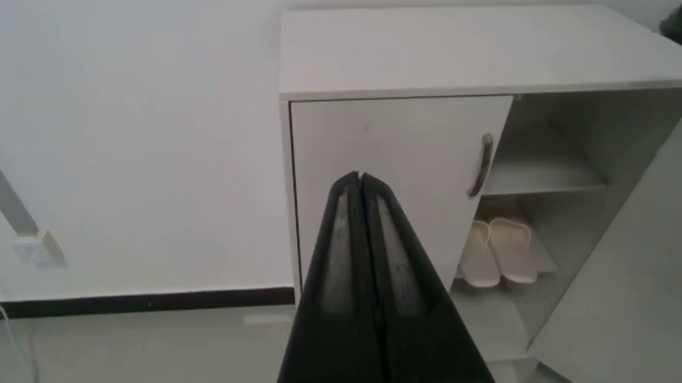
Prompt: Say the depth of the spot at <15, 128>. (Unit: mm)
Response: 695 millimetres

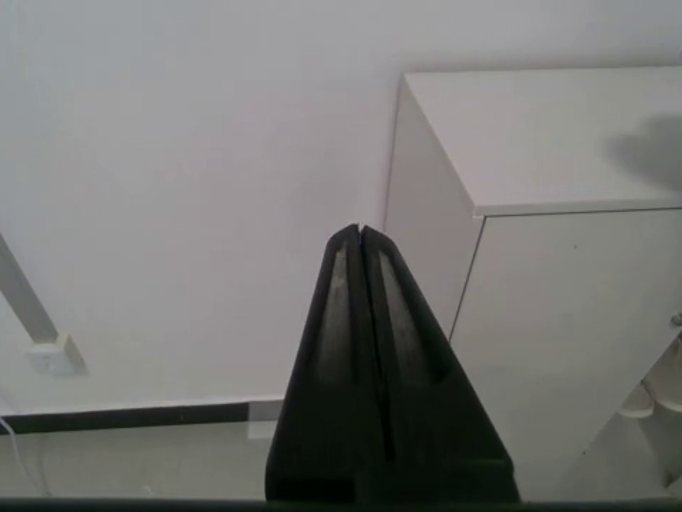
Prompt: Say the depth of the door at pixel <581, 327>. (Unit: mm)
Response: 438 millimetres

